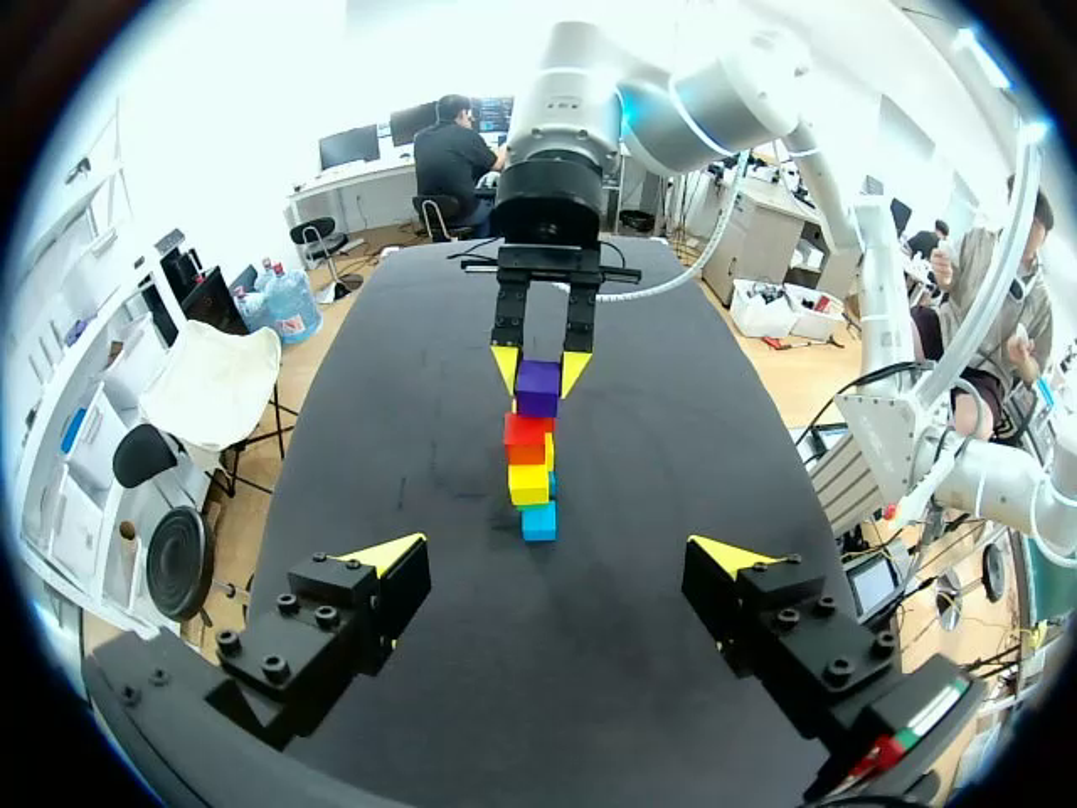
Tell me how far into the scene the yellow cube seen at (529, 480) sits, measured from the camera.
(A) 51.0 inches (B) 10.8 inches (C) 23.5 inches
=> B
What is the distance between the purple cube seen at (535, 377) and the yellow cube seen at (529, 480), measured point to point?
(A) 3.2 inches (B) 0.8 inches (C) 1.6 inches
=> A
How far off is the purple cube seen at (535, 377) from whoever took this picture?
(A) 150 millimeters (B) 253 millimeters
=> B
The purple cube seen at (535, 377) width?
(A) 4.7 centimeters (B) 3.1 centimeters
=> B
